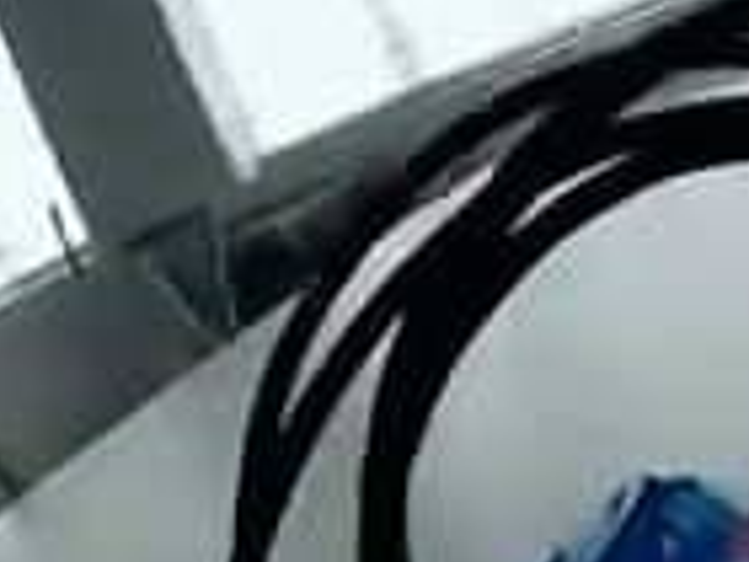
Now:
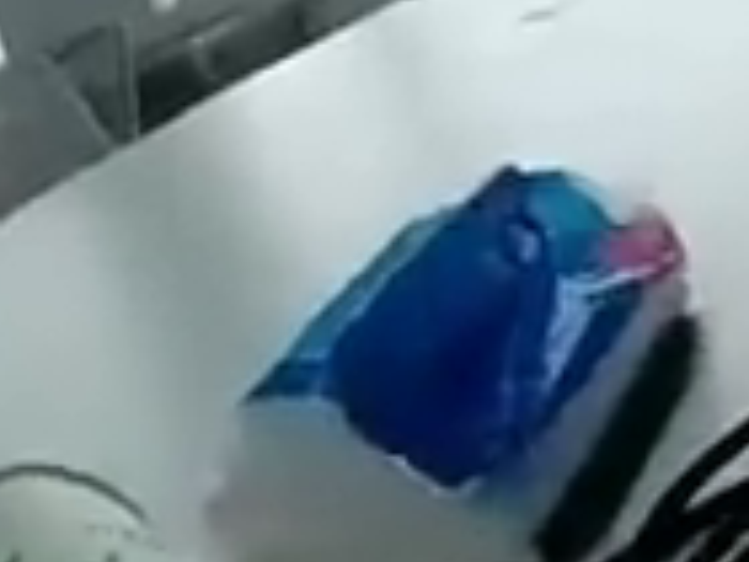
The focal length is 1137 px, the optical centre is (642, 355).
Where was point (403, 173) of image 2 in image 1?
[523, 408]
